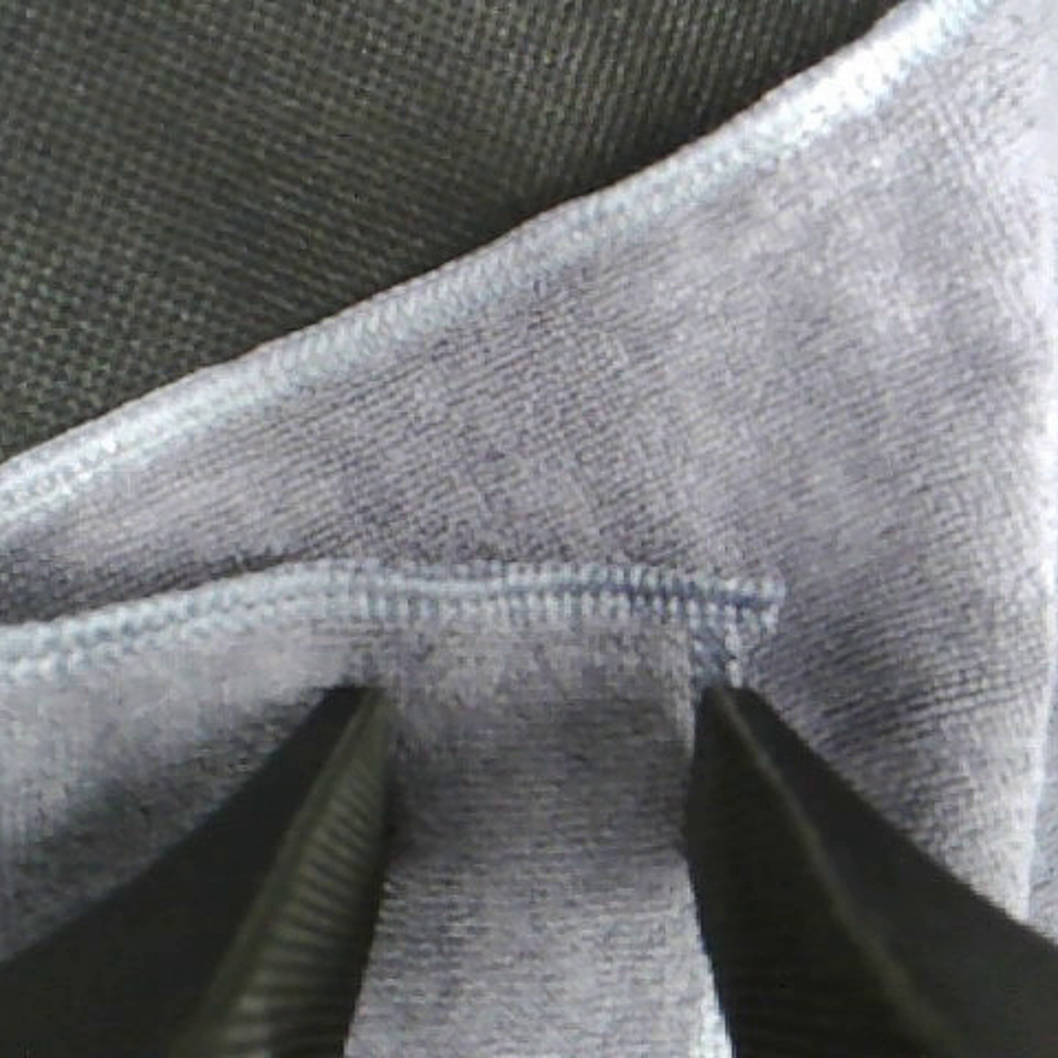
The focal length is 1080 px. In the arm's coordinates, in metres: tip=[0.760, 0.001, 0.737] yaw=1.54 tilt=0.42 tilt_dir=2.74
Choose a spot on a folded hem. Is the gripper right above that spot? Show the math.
Folded hem: pixel (503, 591)
Spot straight below the gripper: (534, 757)
Gap right in the picture ≈ -0.004 m
Gap up in the picture ≈ 0.019 m
Picture right, in the arm's axes = (cos(yaw), sin(yaw)) = (cos(1.54), sin(1.54)) = (0.031, 1.000)
Picture up, in the arm's axes = (-sin(yaw), cos(yaw)) = (-1.000, 0.031)
Move = gap right · picture right + gap up · picture up = -0.004 · (0.031, 1.000) + 0.019 · (-1.000, 0.031) = (-0.019, -0.003) m
Target = tip + move = (0.760, 0.001) + (-0.019, -0.003) = (0.741, -0.002) m
Length of the move = √((-0.019)² + (-0.003)²) = 0.019 m
Lined up (within 0.02 m)? 0.019 < 0.02, so yes
